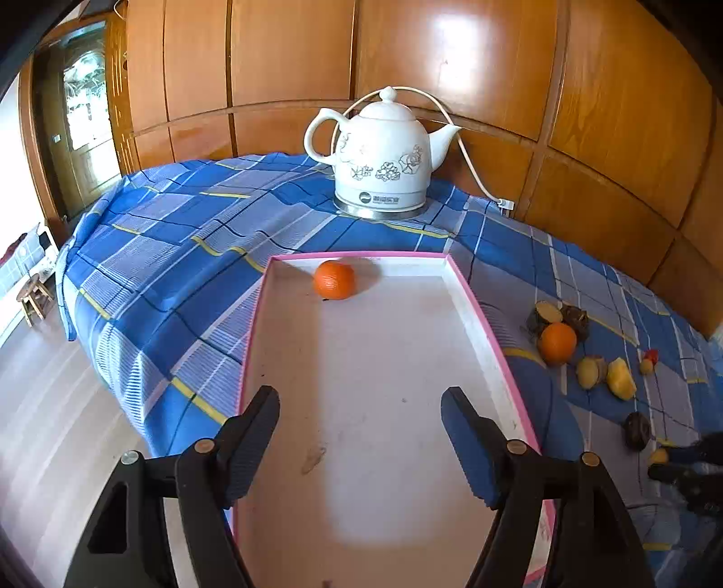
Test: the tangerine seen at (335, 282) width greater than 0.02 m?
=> Yep
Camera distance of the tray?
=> 0.149 m
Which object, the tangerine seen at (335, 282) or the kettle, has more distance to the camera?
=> The kettle
